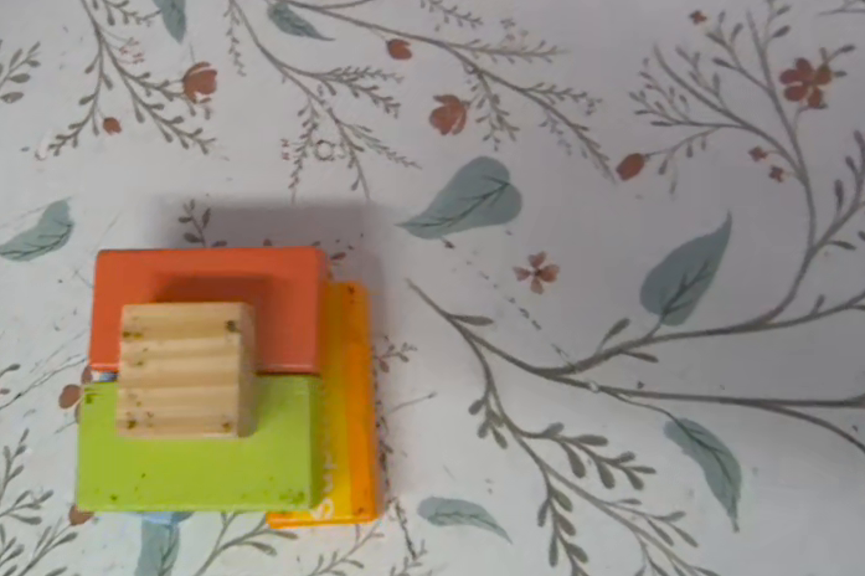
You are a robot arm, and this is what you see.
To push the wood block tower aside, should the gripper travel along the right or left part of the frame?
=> left
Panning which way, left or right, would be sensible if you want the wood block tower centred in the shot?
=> left
